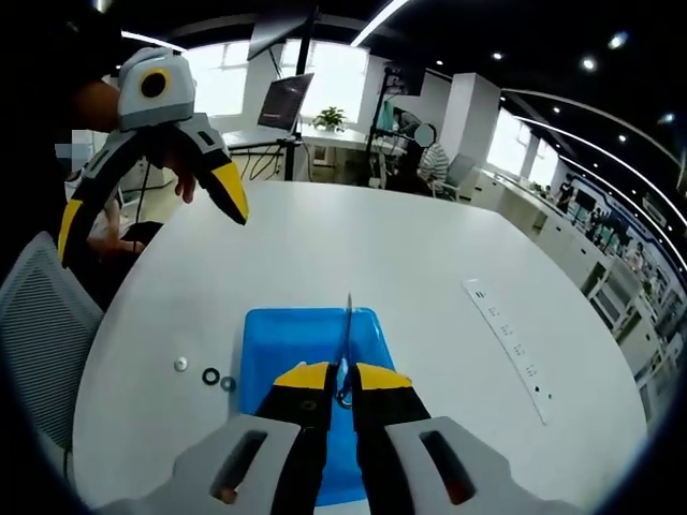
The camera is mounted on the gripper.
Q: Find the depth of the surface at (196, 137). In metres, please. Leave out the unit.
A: 0.136
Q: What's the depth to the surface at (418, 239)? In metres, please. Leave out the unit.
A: 0.473
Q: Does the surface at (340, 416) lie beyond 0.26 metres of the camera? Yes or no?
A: no
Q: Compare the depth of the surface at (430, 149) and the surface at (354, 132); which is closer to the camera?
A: surface at (430, 149)
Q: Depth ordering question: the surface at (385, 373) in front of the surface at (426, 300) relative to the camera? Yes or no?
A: yes
